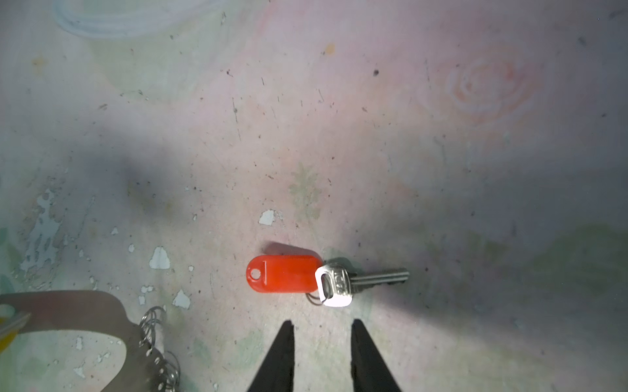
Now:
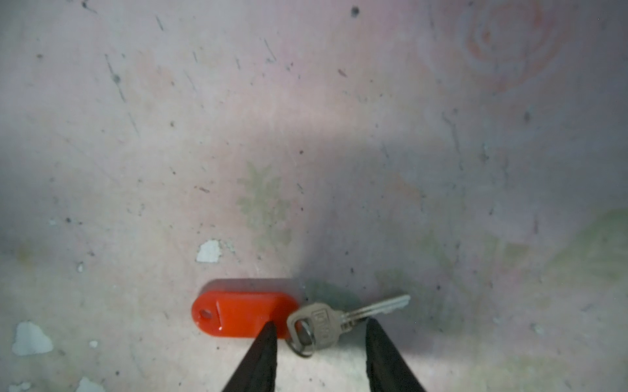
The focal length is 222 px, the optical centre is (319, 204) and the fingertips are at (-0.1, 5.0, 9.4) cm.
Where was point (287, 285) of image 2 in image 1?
[313, 248]
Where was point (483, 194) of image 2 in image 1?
[466, 198]
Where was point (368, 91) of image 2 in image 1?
[380, 121]
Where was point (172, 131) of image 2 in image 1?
[258, 141]
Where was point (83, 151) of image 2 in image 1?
[211, 149]
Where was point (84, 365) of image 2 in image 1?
[183, 281]
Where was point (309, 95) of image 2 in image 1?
[342, 122]
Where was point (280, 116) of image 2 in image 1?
[322, 135]
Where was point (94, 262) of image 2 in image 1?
[202, 215]
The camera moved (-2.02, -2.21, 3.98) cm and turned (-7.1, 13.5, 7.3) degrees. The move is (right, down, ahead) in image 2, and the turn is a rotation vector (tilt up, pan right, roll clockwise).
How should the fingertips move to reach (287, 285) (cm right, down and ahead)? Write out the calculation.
In image 1: (313, 248)
Lens distortion: small
Without the rotation = (313, 248) rotated by (7.1, -13.5, -7.3) degrees = (264, 225)
Parallax in y = 225 − 285 = -60 px
Pixels from centre = 225 − 204 = 21 px
Depth = (focal length × move down − pixels from centre × move ahead) ÷ parallax = (222 × (-2.21) − 21 × 3.98) ÷ (-60) = (-490.62 − 83.58) ÷ (-60) = -574.2 ÷ (-60) = 9.6 cm
Right of the camera ≈ -1.4 cm
Down from the camera ≈ 3.3 cm
From the fingertips = (right, down, depth) − fingertips = (-1.4, 3.3, 9.6) − (-0.1, 5.0, 9.4) = (-1.3, -1.7, 0.2) cm
Between the fingers? maybe
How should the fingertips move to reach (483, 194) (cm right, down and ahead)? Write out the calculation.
In image 1: (466, 198)
Lens distortion: small
Without the rotation = (466, 198) rotated by (7.1, -13.5, -7.3) degrees = (398, 159)
Parallax in x = 398 − 483 = -85 px
Pixels from centre = 398 − 319 = 79 px
Depth = (focal length × move right − pixels from centre × move ahead) ÷ parallax = (222 × (-2.02) − 79 × 3.98) ÷ (-85) = (-448.44 − 314.42) ÷ (-85) = -762.86 ÷ (-85) = 9.0 cm
Right of the camera = (x − centre x) × depth ÷ focal length = (483 − 319) × 9.0 ÷ 222 = 6.6 cm
Down from the camera = (y − centre y) × depth ÷ focal length = (194 − 204) × 9.0 ÷ 222 = -0.4 cm
From the fingertips = (right, down, depth) − fingertips = (6.6, -0.4, 9.0) − (-0.1, 5.0, 9.4) = (6.7, -5.4, -0.4) cm
Between the fingers? no
